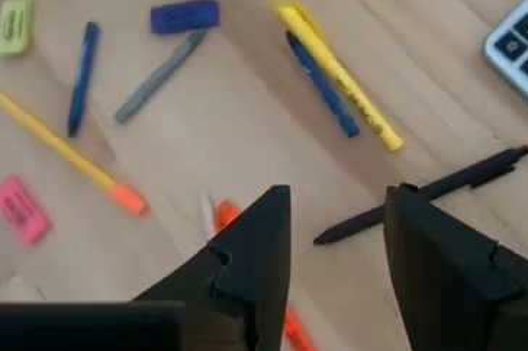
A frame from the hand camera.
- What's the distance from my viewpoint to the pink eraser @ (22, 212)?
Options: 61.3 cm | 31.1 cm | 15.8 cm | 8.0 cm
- 31.1 cm
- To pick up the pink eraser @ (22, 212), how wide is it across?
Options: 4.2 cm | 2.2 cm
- 2.2 cm
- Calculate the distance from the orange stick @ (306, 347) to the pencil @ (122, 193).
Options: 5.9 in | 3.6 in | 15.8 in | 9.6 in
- 5.9 in
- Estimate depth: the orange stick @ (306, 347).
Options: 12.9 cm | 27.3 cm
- 27.3 cm
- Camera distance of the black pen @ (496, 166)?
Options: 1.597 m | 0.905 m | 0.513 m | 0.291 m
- 0.291 m
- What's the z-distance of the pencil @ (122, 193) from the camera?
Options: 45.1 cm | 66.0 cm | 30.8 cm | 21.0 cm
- 30.8 cm
